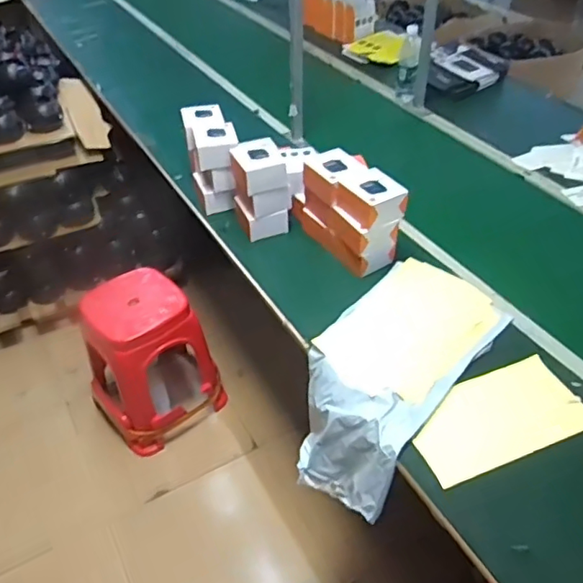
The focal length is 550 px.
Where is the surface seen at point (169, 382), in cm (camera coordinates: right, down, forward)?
(-41.4, 30.9, 185.5)

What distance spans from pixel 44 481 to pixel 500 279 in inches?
60.39

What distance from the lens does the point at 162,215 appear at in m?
1.979

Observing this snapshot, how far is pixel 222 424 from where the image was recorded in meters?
1.699

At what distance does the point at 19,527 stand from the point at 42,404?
41.5cm

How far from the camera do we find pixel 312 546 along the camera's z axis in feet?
4.661

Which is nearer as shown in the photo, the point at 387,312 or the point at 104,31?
the point at 387,312

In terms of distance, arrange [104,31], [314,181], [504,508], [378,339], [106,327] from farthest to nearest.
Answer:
[104,31] > [106,327] > [314,181] > [378,339] > [504,508]

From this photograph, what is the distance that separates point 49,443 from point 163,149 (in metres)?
0.984

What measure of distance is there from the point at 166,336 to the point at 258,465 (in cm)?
45.9

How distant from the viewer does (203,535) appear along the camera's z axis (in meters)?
1.541

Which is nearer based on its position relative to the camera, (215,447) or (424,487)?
(424,487)

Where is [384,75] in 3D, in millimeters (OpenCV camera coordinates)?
(321, -745, 1967)

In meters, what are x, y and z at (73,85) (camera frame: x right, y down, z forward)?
(-0.772, -0.728, 1.984)

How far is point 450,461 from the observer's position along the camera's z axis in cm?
88.8

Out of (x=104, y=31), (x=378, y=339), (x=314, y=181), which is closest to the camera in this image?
(x=378, y=339)

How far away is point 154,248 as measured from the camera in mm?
2000

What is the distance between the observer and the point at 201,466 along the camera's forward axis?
1620 millimetres

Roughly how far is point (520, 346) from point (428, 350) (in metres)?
0.176

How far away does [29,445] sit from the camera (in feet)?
5.645

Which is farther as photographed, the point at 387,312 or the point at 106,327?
the point at 106,327

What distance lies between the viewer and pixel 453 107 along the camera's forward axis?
1734mm

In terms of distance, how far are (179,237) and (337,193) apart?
99.0 centimetres
